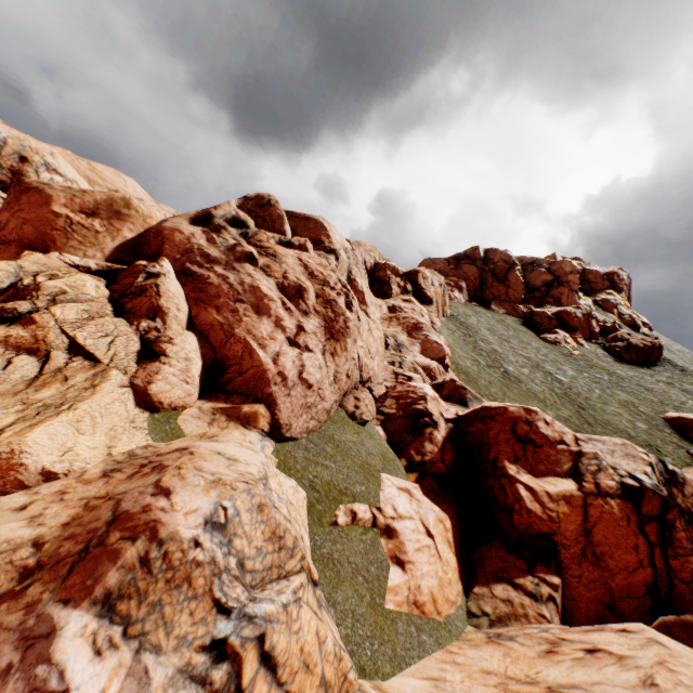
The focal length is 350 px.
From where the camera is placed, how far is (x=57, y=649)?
335 cm

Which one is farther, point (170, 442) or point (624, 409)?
point (624, 409)

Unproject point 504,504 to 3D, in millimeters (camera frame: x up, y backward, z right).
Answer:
(-5169, -11367, 5169)

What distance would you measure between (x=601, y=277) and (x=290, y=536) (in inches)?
3586

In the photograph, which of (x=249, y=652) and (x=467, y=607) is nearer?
(x=249, y=652)

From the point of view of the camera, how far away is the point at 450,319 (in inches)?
1774

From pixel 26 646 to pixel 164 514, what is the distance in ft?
5.19

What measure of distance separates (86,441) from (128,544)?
3.55 metres

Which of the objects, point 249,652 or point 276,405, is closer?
point 249,652

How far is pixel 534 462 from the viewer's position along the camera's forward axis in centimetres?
1233

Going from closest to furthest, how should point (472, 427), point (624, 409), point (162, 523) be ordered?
point (162, 523)
point (472, 427)
point (624, 409)

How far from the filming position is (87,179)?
6944 cm

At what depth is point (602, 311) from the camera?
68500 millimetres

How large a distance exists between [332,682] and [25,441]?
6.45m

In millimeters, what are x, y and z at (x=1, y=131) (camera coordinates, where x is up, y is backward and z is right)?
(29988, -48344, -48117)

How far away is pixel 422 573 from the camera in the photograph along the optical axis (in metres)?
8.83

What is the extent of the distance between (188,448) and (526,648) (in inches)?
331

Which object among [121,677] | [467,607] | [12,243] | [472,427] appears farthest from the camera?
[472,427]

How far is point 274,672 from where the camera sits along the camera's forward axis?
14.3 ft

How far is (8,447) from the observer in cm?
569

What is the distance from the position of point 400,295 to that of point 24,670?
38349 mm

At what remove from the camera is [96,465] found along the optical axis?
21.9ft

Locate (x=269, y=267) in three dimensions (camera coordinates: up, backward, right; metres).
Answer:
(2.89, -12.74, -2.85)
